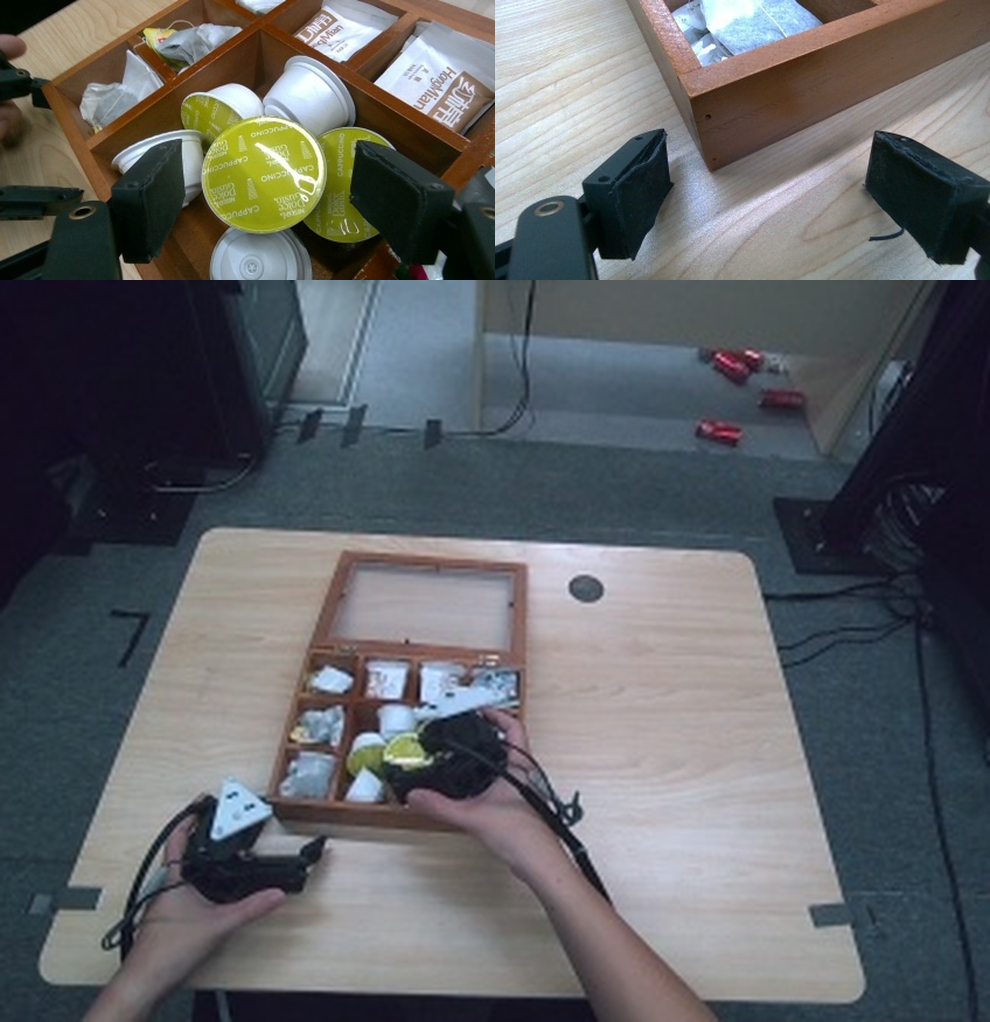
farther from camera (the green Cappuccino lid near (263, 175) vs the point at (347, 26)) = The point at (347, 26).
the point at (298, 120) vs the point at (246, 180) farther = The point at (298, 120).
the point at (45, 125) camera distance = 21cm.
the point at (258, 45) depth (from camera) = 16cm.
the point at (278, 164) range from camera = 11cm.
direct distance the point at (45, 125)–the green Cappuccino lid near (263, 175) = 21cm.
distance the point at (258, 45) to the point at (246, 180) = 10cm.
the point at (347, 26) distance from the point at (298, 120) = 9cm.
